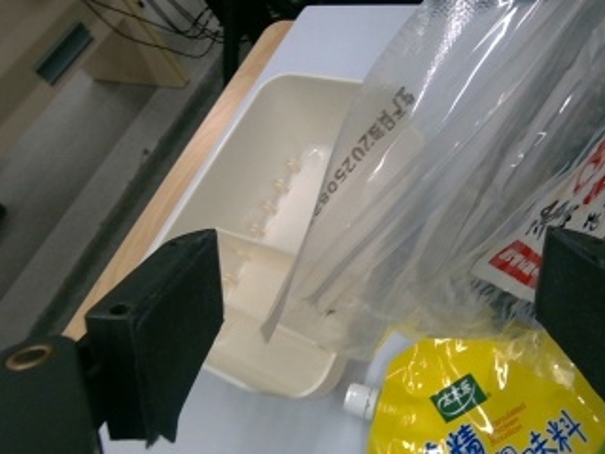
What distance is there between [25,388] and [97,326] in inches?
0.44

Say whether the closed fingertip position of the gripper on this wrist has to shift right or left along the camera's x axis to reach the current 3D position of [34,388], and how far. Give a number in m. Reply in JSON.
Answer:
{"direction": "left", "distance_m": 0.054}

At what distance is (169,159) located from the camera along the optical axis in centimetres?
146.7

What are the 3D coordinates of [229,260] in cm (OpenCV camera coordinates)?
(-6.1, 2.8, 36.0)

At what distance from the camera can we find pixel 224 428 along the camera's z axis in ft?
1.03

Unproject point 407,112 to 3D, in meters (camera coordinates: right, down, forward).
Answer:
(0.026, -0.029, 0.101)

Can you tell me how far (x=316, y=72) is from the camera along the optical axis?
0.48 metres

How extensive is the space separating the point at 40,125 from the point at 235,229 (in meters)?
1.90

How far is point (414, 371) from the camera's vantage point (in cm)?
27.5

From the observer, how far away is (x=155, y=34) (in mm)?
1488

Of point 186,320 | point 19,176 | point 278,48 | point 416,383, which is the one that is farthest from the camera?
point 19,176

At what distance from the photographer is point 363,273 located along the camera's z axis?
11.2cm

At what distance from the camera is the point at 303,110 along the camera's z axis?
0.38 metres

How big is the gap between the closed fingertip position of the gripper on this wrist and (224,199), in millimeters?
248

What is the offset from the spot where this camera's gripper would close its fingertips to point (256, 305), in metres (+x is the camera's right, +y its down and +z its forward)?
(-0.057, 0.059, 0.239)

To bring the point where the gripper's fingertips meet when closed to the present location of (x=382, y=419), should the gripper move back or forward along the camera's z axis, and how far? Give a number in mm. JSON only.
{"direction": "forward", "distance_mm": 151}

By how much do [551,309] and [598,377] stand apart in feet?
0.06

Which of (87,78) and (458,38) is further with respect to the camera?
(87,78)

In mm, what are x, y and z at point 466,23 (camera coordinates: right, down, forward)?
(41, -51, 99)

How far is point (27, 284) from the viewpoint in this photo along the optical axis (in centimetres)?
139.5

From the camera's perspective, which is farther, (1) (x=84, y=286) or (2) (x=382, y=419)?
(1) (x=84, y=286)

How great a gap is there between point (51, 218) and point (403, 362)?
61.70 inches

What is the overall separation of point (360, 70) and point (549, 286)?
41.6 cm

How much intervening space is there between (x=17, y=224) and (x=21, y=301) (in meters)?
0.35

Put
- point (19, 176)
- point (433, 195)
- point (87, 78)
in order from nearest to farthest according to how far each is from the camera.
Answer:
point (433, 195)
point (19, 176)
point (87, 78)

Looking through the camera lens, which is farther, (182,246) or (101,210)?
(101,210)

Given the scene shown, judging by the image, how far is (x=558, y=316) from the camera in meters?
0.08
